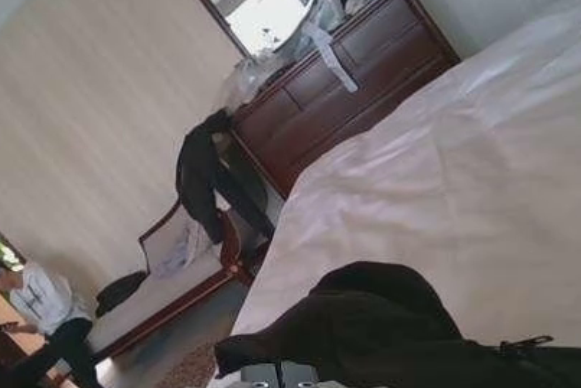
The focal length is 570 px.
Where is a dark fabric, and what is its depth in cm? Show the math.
Pixel: (123, 287)
Opposite edges: (99, 304), (145, 273)
Size in the image = √((145 - 99)² + (304 - 273)²) = 55 px
True size ≈ 42.1 cm
Depth = focal length · true size / size in the image = 570 · 42.1 / 55 = 436.3 cm
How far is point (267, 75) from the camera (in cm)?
303.7
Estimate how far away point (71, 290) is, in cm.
390.8
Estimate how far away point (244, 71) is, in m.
3.10
